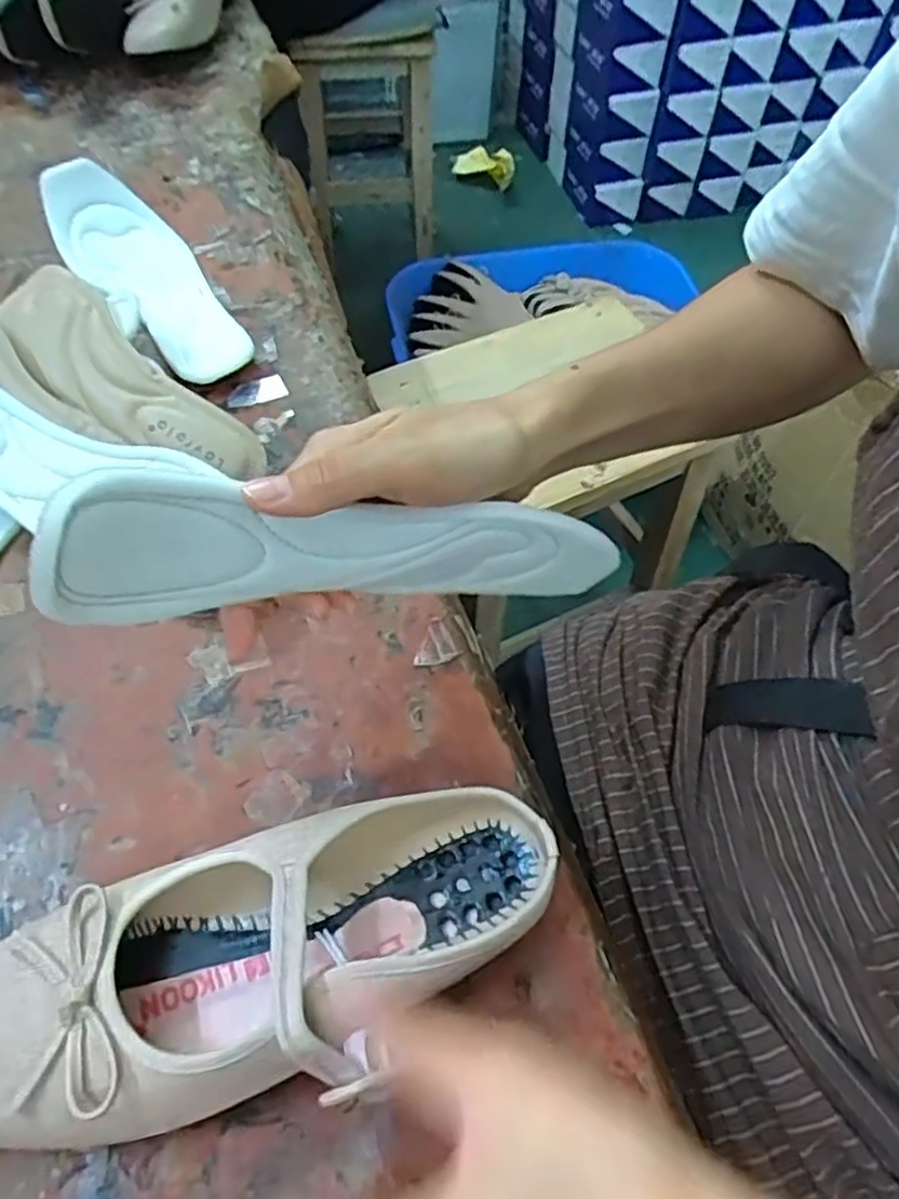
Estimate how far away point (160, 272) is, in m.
0.543
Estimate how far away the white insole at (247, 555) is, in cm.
29.5
